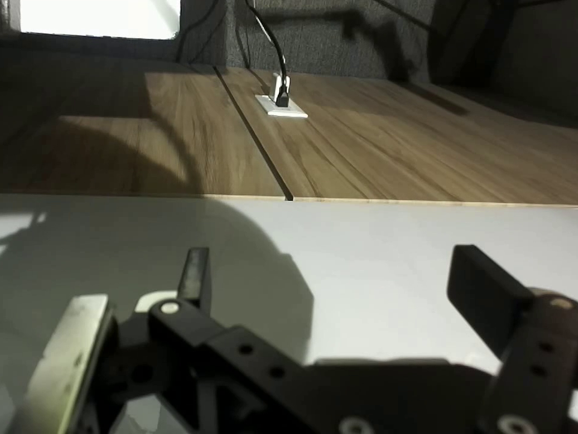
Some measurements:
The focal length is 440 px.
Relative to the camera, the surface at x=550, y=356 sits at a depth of 9.4 cm.
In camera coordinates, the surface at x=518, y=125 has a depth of 104.2 cm.
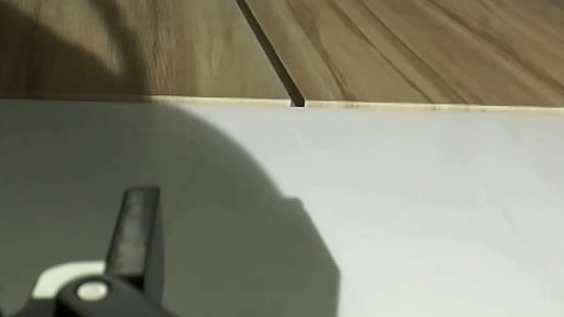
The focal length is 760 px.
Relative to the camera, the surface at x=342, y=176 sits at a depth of 46.2 cm.
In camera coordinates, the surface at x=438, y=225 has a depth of 43.2 cm.
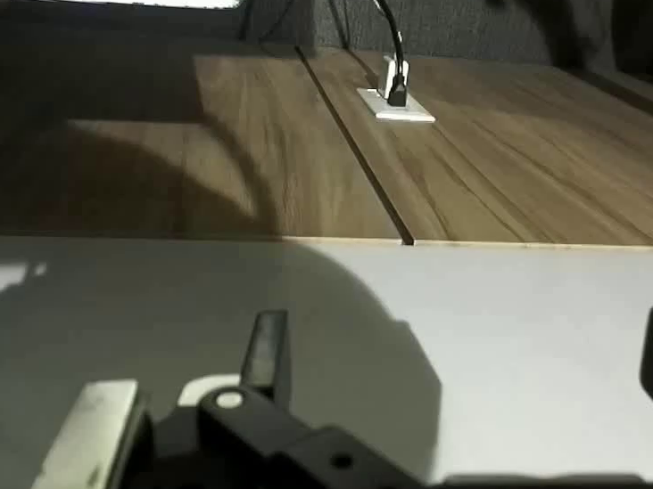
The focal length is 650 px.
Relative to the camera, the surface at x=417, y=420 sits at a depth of 34.5 cm.
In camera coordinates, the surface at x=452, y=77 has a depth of 113.4 cm.
